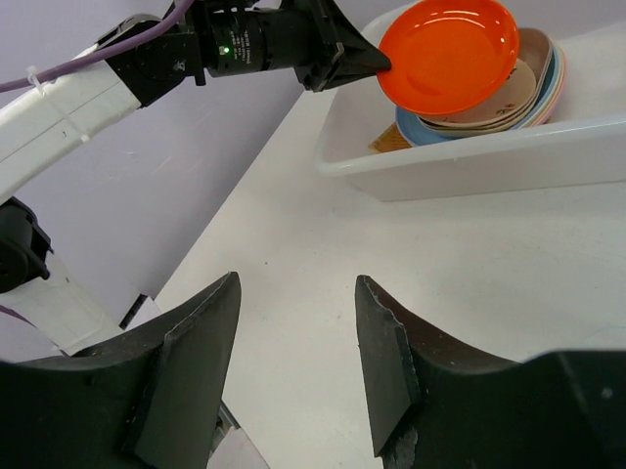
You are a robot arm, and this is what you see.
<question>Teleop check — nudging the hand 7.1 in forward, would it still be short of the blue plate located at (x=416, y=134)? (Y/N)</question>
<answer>Y</answer>
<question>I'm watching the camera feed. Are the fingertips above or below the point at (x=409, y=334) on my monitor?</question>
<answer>Above</answer>
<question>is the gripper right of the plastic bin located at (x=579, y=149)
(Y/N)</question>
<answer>N</answer>
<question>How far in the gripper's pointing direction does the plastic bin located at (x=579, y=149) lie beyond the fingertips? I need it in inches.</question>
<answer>8.1 in</answer>
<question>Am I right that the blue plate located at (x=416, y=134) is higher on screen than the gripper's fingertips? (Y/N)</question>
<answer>Y</answer>
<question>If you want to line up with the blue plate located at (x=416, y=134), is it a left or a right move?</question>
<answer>Right</answer>
